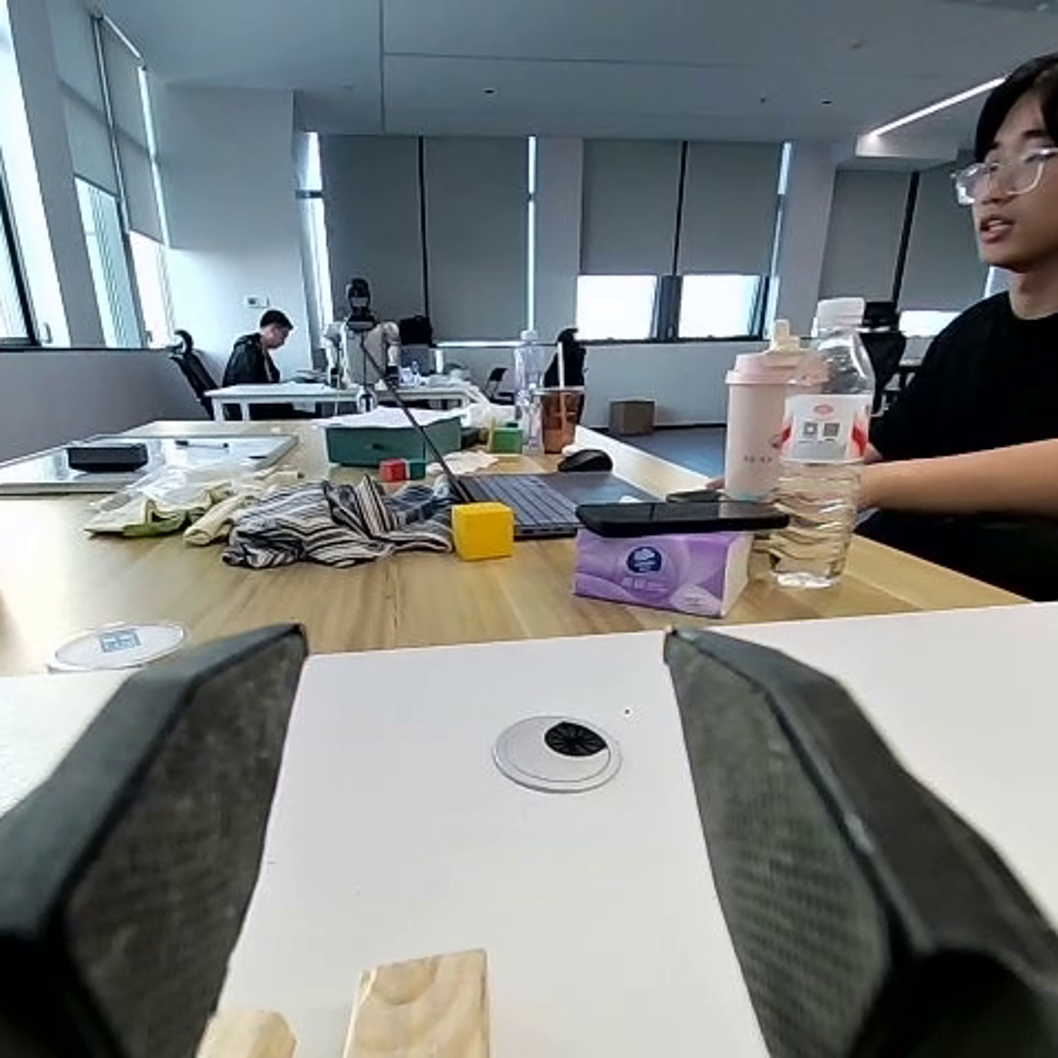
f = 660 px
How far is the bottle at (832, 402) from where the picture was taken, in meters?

Approximately 0.519 m

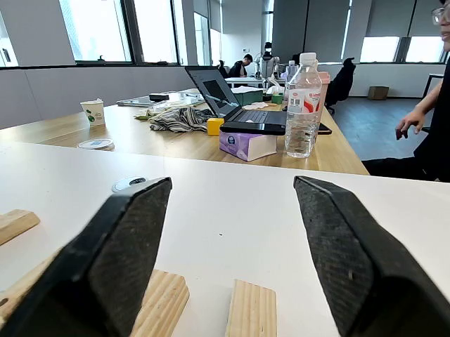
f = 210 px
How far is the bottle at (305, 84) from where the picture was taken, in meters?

Approximately 0.454 m

